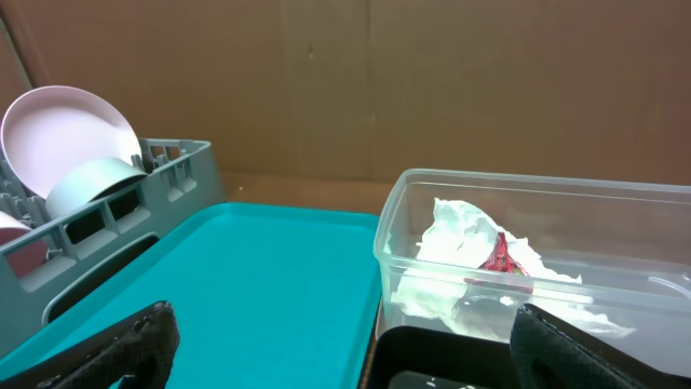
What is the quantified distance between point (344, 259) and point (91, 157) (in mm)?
428

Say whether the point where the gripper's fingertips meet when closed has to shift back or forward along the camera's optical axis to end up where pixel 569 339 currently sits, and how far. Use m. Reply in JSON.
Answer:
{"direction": "back", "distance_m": 0.023}

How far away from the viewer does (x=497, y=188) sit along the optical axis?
0.396 m

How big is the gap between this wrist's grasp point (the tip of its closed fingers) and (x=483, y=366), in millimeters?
226

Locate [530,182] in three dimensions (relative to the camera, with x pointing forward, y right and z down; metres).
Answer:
(0.384, 0.207, -0.012)

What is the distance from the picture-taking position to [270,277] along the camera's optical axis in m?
0.405

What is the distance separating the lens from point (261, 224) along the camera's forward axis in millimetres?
520

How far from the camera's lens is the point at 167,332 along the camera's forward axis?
9.1 cm

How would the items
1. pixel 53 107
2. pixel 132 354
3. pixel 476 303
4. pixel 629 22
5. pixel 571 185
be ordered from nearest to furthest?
pixel 132 354 < pixel 476 303 < pixel 571 185 < pixel 629 22 < pixel 53 107

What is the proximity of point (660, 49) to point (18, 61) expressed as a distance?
47.79 inches

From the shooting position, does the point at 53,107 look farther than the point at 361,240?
Yes

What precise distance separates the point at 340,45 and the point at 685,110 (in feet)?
1.597

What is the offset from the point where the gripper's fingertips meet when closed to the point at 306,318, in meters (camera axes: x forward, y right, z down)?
(0.250, -0.036, 0.088)

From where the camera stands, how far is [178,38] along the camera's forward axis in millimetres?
642

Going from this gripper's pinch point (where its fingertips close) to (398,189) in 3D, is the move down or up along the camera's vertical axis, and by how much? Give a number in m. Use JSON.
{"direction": "up", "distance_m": 0.038}

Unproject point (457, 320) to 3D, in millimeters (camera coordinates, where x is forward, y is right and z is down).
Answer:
(306, 101, 111)

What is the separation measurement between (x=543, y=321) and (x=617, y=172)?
1.893 feet

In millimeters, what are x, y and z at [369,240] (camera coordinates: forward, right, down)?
(465, 36, 63)

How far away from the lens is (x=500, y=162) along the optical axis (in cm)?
56.7

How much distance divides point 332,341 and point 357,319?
0.122 ft

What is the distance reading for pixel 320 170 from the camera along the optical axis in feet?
2.208

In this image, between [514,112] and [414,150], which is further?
[414,150]

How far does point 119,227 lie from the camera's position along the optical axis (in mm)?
413

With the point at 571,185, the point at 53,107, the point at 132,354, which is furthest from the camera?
the point at 53,107

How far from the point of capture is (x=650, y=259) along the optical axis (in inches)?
15.05

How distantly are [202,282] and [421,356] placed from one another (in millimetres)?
258

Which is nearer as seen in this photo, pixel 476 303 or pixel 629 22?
pixel 476 303
